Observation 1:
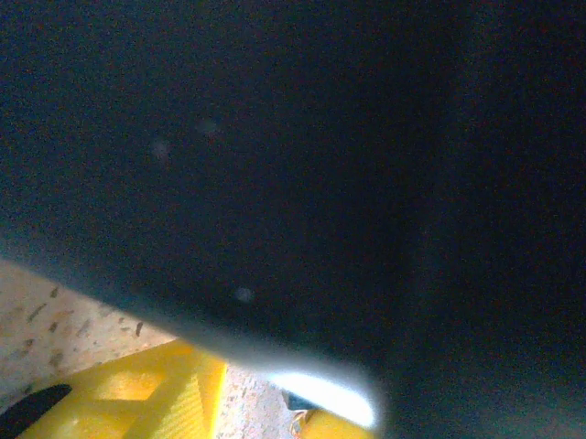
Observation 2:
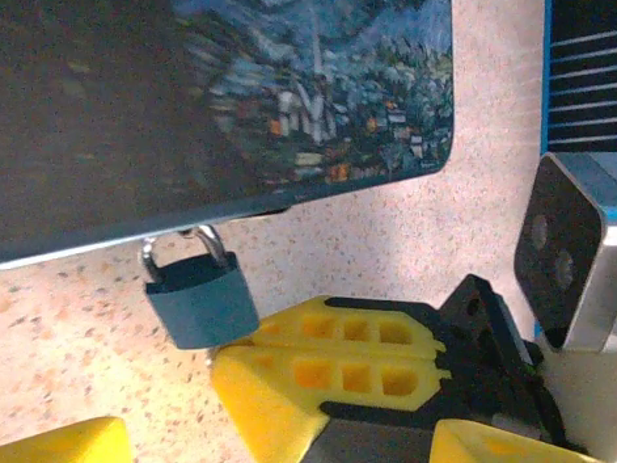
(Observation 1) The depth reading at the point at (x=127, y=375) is 7.0 cm.
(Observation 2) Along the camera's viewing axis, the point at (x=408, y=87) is 13.5 cm out.
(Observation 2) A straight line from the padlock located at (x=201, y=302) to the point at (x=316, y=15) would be 7.0 cm long.
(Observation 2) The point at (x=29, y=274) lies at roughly 12.8 cm from the camera.
